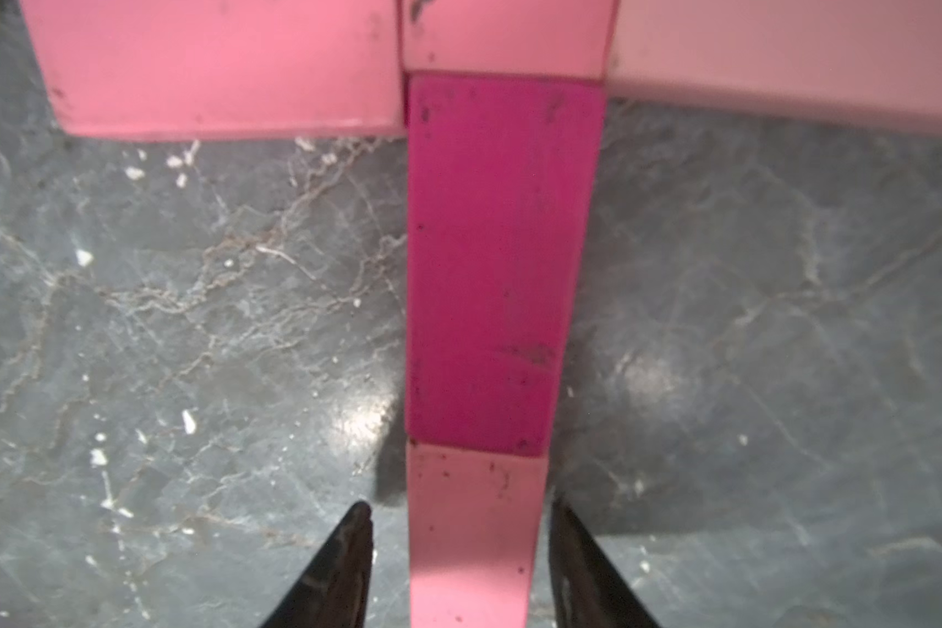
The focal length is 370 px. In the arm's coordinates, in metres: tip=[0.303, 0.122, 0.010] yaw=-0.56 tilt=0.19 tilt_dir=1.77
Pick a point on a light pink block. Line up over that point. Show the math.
Light pink block: at (471, 539)
Where the gripper would land: (468, 521)
Offset right in the picture ≈ 0.002 m
Offset up in the picture ≈ 0.008 m (measured parallel to the ground, though from here the point appears below the landing spot)
Picture right, in the arm's axes = (cos(yaw), sin(yaw)) = (cos(-0.56), sin(-0.56)) = (0.847, -0.531)
Picture up, in the arm's axes = (-sin(yaw), cos(yaw)) = (0.531, 0.847)
Move = offset right · picture right + offset up · picture up = 0.002 · (0.847, -0.531) + 0.008 · (0.531, 0.847) = (0.006, 0.006) m
Target = tip + move = (0.303, 0.122) + (0.006, 0.006) = (0.309, 0.128) m
Distance to move = √(0.006² + 0.006²) = 0.008 m
Lined up to begin with (within 0.02 m)? 0.008 < 0.02, so yes
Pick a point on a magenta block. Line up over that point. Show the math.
Magenta block: at (495, 265)
Where the gripper would land: (468, 521)
Offset right in the picture ≈ 0.006 m
Offset up in the picture ≈ 0.066 m
Picture right, in the arm's axes = (cos(yaw), sin(yaw)) = (cos(-0.56), sin(-0.56)) = (0.847, -0.531)
Picture up, in the arm's axes = (-sin(yaw), cos(yaw)) = (0.531, 0.847)
Move = offset right · picture right + offset up · picture up = 0.006 · (0.847, -0.531) + 0.066 · (0.531, 0.847) = (0.040, 0.053) m
Target = tip + move = (0.303, 0.122) + (0.040, 0.053) = (0.343, 0.175) m
Distance to move = √(0.040² + 0.053²) = 0.066 m
Lined up to begin with (within 0.02 m)? 0.066 ≥ 0.02, so no
